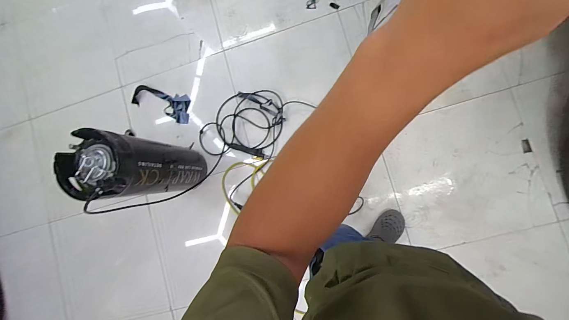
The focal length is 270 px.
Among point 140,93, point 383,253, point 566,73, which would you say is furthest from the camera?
point 140,93

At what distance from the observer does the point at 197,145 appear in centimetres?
145.5

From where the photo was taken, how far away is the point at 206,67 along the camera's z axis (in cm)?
148.0

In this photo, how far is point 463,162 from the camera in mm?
1259

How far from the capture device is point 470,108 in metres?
1.25

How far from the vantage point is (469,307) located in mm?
317

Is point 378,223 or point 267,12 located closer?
point 378,223

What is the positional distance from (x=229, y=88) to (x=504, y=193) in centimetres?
137.8

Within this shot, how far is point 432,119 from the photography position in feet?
4.17

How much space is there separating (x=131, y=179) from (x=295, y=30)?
1.08 metres

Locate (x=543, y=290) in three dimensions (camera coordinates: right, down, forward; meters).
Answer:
(1.091, 0.549, 1.154)

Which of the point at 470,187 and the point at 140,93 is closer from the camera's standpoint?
the point at 470,187

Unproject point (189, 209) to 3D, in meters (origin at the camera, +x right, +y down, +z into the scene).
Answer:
(-0.565, 0.290, 1.621)

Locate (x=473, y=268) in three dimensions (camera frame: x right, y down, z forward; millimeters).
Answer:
(858, 493, 1242)

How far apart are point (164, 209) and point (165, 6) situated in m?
1.59

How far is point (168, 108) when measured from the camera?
147.5cm

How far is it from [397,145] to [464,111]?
1.120 ft

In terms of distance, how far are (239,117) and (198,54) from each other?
41.6cm

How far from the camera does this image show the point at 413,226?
4.185ft

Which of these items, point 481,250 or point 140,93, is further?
point 140,93

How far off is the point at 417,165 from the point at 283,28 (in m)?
0.97

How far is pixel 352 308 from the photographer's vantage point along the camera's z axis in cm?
36.6

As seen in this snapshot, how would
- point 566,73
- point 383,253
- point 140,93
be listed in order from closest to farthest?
point 383,253, point 566,73, point 140,93
